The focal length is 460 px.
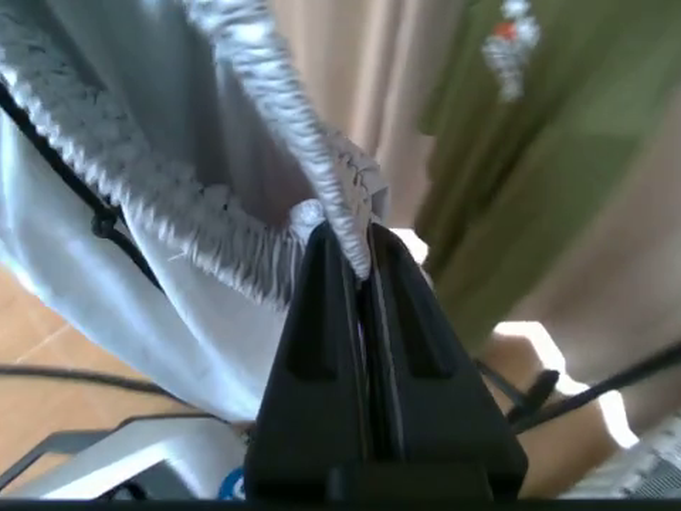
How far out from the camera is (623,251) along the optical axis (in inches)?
27.65

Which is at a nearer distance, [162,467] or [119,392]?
[162,467]

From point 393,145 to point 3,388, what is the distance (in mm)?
993

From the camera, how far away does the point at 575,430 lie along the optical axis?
98.0cm

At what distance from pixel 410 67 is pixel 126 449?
0.758m

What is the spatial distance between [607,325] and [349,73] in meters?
0.659

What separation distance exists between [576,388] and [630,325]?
27.4cm

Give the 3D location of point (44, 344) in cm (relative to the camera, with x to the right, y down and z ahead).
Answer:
(-68.3, 20.5, 102.8)

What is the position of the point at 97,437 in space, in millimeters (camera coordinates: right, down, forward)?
(-392, 294, 721)

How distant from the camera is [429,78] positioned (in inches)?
29.71

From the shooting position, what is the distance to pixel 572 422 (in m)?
0.992

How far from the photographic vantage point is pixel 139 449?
0.697 meters

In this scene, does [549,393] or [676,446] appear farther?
[549,393]

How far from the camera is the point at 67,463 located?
69.4 cm

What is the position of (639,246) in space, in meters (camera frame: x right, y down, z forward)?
(0.427, -0.013, 0.673)

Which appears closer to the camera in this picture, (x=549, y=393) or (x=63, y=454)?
(x=63, y=454)

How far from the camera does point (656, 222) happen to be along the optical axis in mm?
627

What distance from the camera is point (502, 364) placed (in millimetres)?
1046

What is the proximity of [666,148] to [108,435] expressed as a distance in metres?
0.876

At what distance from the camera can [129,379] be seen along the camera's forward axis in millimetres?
997

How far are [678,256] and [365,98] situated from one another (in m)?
0.570
